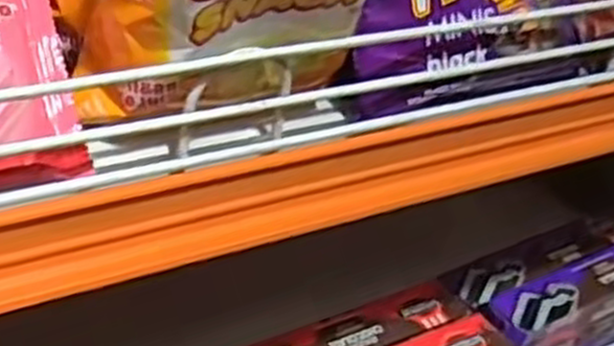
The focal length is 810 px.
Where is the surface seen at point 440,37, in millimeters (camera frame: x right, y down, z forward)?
(54, -57, 345)

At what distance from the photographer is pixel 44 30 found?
28.4 cm

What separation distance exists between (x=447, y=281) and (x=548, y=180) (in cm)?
28.6

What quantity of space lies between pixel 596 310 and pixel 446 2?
392 mm

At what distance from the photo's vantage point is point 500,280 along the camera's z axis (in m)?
0.643

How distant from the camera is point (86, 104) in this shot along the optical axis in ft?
0.935

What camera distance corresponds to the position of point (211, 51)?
272mm

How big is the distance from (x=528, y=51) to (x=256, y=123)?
135 mm

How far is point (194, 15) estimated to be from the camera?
0.249 m

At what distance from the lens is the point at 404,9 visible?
33.5cm

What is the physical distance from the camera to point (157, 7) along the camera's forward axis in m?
0.245

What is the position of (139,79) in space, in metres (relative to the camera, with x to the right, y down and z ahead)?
(-0.056, -0.031, 0.268)

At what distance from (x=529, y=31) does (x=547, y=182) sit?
524mm

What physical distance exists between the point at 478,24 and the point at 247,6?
11.5 centimetres

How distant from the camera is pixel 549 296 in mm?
633

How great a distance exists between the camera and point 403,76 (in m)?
0.346

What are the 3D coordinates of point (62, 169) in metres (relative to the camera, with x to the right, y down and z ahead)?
(-0.084, -0.001, 0.270)
